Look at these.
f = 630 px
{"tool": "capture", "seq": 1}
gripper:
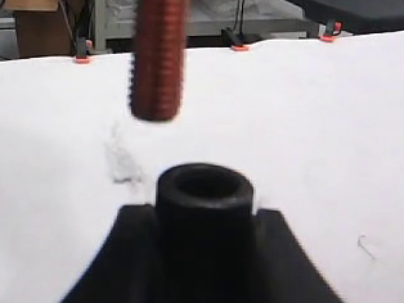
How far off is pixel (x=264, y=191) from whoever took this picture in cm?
48.9 centimeters
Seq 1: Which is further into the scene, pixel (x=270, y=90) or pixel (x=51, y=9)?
pixel (x=51, y=9)
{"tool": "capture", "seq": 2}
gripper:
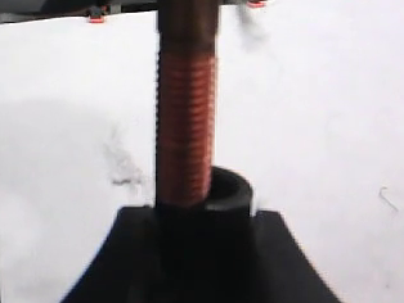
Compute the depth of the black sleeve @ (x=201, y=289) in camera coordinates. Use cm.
11.1 centimeters
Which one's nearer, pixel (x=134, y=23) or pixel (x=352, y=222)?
pixel (x=352, y=222)
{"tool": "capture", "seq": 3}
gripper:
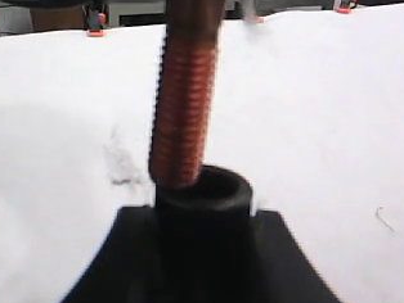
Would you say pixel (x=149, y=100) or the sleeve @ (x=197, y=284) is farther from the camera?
pixel (x=149, y=100)
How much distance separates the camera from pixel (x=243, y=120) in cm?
53.9 centimeters
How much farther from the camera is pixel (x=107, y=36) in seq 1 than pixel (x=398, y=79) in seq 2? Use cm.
176.8 centimeters
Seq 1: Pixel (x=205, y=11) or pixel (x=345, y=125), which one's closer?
pixel (x=345, y=125)
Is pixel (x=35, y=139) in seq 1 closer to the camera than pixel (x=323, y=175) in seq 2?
no
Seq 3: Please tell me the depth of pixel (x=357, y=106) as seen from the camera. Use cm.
57.1 centimeters
